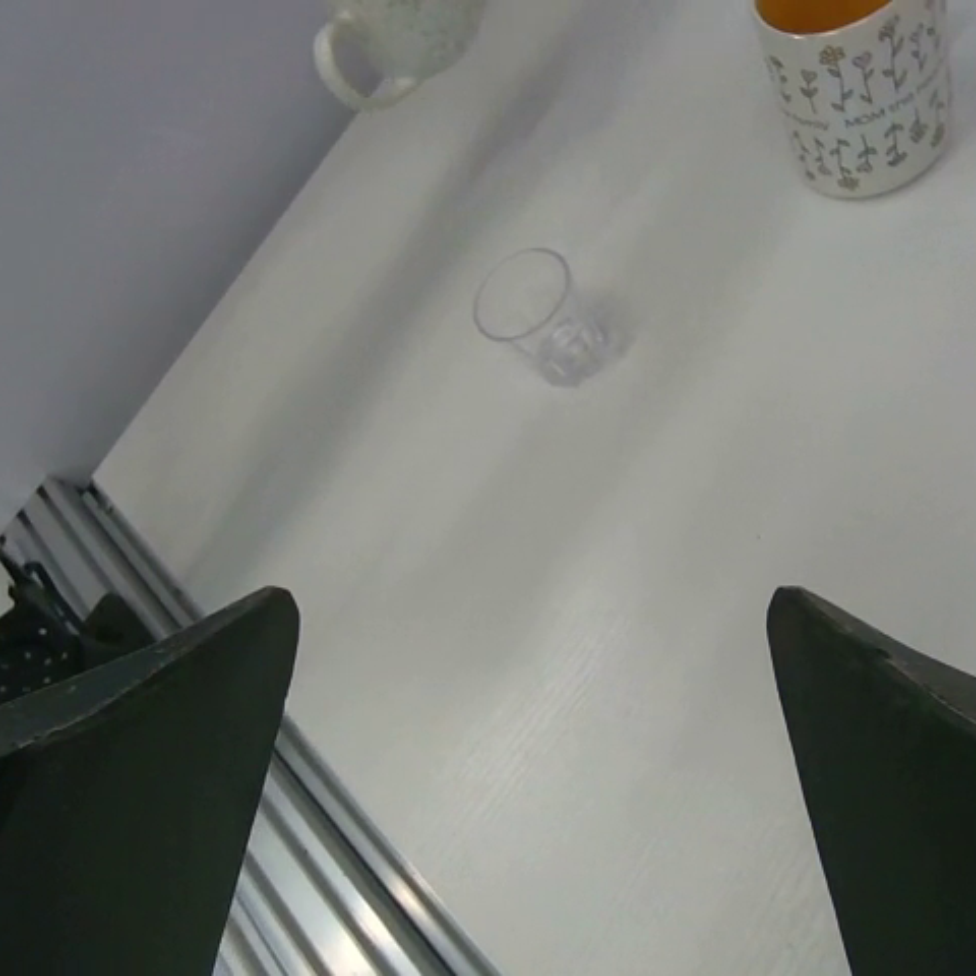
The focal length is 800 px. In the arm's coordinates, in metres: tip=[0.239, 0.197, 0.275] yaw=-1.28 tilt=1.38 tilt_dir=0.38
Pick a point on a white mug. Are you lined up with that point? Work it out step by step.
White mug: at (865, 92)
Where the gripper would land if it went straight down: (795, 784)
Error right in the picture ≈ 0.096 m
Error up in the picture ≈ 0.307 m
Picture right, in the arm's axes = (cos(yaw), sin(yaw)) = (cos(-1.28), sin(-1.28)) = (0.287, -0.958)
Picture up, in the arm's axes = (-sin(yaw), cos(yaw)) = (0.958, 0.287)
Move = error right × picture right + error up × picture up = 0.096 × (0.287, -0.958) + 0.307 × (0.958, 0.287) = (0.322, -0.004) m
New position = tip + move = (0.239, 0.197) + (0.322, -0.004) = (0.561, 0.193) m
Distance to move = √(0.322² + (-0.004)²) = 0.322 m
Lined up (within 0.02 m)? 0.322 ≥ 0.02, so no
